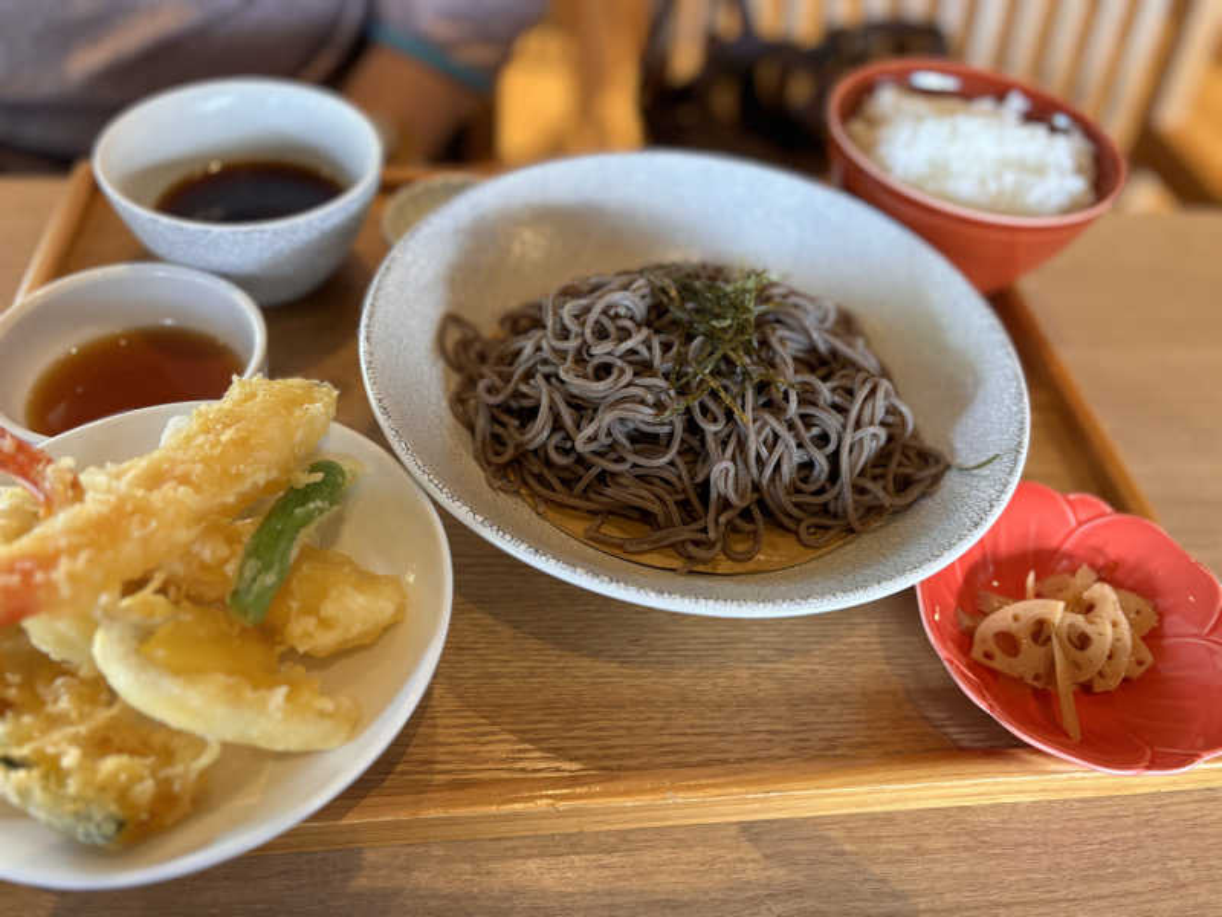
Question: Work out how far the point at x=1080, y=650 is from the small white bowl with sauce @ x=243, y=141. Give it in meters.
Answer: around 0.364 meters

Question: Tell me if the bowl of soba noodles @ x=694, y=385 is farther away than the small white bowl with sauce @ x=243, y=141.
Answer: nope

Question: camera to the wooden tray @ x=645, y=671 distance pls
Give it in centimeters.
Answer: around 34.0 centimeters

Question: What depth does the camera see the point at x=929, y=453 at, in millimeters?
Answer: around 380 millimeters

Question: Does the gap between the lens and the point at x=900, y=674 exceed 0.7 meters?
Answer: nope

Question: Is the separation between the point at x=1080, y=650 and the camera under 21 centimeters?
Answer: nope

